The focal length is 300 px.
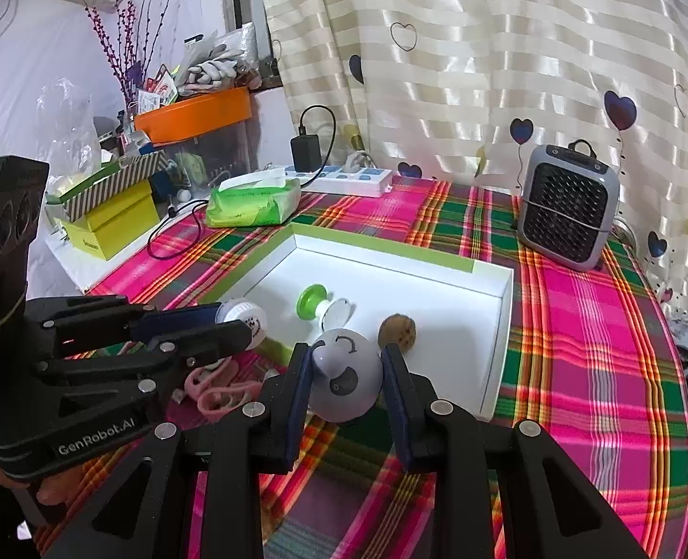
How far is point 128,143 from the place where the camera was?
0.522 metres

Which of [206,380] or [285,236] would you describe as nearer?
[206,380]

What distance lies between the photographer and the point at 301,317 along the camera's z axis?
24.3cm

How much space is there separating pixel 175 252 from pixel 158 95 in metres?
0.346

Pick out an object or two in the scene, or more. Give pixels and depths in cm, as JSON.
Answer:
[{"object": "green-and-white spool", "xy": [318, 303], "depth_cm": 23.8}, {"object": "small white round jar", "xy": [245, 317], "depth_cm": 15.1}, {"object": "brown walnut", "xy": [398, 331], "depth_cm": 20.8}]

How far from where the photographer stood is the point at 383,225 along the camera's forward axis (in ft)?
1.258

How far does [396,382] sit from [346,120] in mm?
513

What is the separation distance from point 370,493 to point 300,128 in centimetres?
53.2

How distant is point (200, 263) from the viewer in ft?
1.150

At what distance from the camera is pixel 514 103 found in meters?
0.331

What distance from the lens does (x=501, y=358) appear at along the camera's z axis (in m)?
0.174

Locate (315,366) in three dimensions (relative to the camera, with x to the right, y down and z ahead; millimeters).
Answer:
(-11, 35, 115)

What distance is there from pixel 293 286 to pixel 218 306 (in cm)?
14.0

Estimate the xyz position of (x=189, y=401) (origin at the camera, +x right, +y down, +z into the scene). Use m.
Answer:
(-0.121, 0.096, 0.195)

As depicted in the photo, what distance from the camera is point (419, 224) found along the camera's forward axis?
37.8 cm

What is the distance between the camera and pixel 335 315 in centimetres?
23.2

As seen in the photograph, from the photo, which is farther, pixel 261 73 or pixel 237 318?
pixel 261 73

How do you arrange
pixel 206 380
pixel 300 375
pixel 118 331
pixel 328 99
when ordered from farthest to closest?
pixel 328 99 → pixel 206 380 → pixel 118 331 → pixel 300 375
